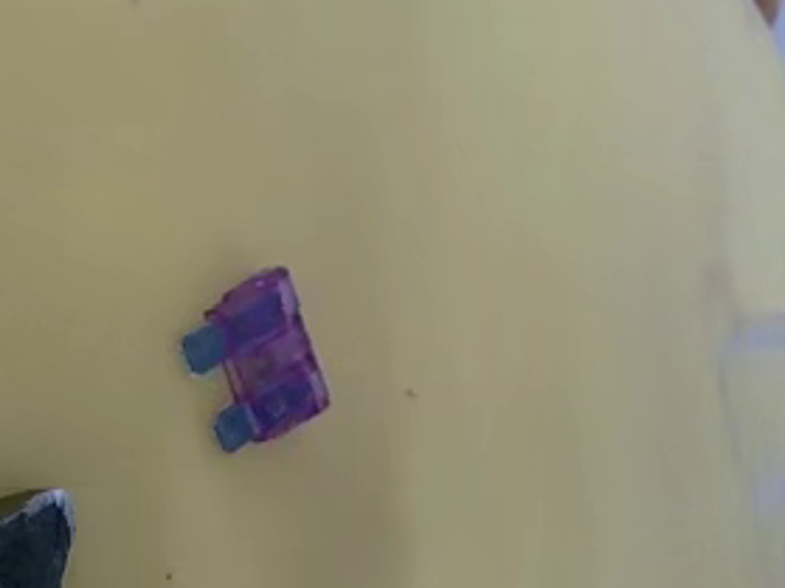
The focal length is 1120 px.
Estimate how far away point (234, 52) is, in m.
0.137
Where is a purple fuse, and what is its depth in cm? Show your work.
Position in the image: (254, 336)
Edges: (228, 294), (283, 432)
Size in pixels = √((283 − 228)² + (432 − 294)²) = 149 px
True size ≈ 1.7 cm
Distance = focal length × true size / size in pixels = 1120 × 1.7 / 149 = 12.8 cm
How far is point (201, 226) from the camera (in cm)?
12.6
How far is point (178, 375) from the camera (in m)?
0.121
